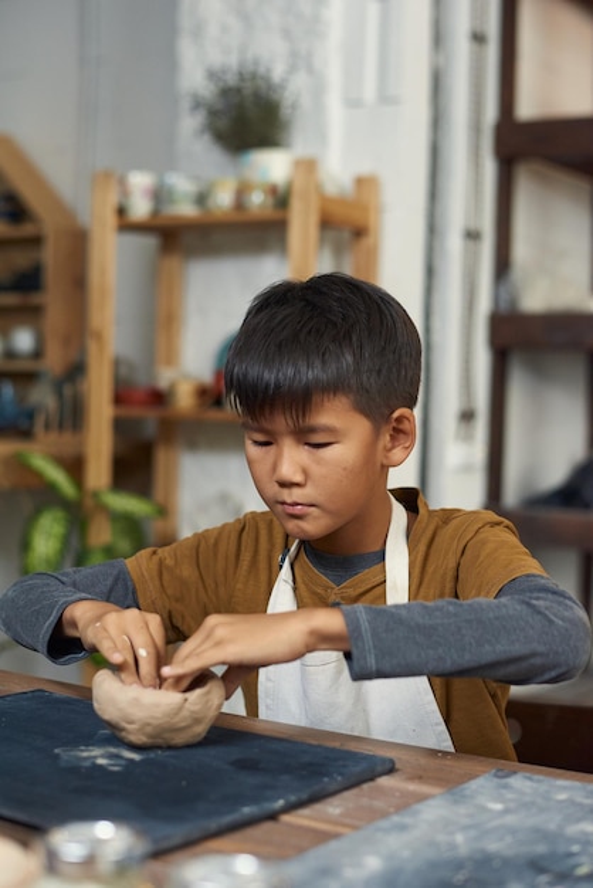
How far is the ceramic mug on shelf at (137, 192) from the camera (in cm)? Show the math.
Endpoints: (139, 170), (139, 219)
Actual size ≈ 13.1 cm
Size in pixels = 219 - 170 = 49 px
Focal length ≈ 1310 px
Distance from the camera = focal length * actual size / size in pixels = 1310 * 13.1 / 49 = 350.2 cm
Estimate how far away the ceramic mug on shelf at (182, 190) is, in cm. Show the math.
Endpoints: (179, 172), (179, 214)
Actual size ≈ 10.9 cm
Size in pixels = 214 - 172 = 42 px
Distance from the camera = focal length * actual size / size in pixels = 1310 * 10.9 / 42 = 340.0 cm
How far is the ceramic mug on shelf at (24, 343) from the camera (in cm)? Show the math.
Endpoints: (22, 324), (22, 359)
Actual size ≈ 11.5 cm
Size in pixels = 359 - 324 = 35 px
Distance from the camera = focal length * actual size / size in pixels = 1310 * 11.5 / 35 = 430.4 cm
